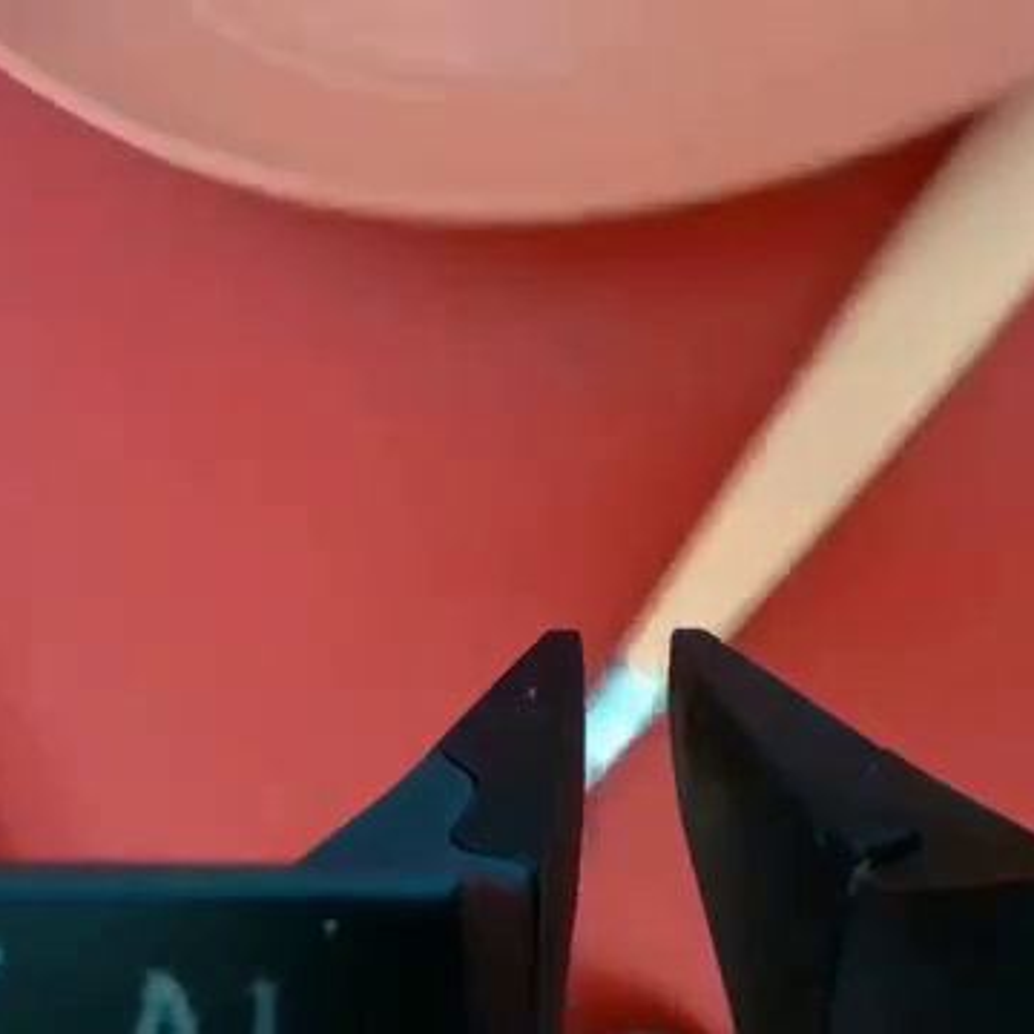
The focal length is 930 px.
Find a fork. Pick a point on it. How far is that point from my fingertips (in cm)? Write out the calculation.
Where the fingertips would meet: at (631, 689), depth: about 11.0 cm
Fork: at (883, 377), depth: about 13.2 cm
Forward = object depth - fingertip depth = 13.2 - 11.0 = 2.2 cm
Right of the fingertips: about 3.8 cm
Down from the fingertips: about -4.0 cm
Total distance = sqrt(forward^2 + right^2 + down^2) = sqrt(2.2^2 + 3.8^2 + (-4.0)^2) = 5.9 cm
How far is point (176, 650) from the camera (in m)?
0.168
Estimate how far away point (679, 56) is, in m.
0.136
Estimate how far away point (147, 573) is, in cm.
16.7
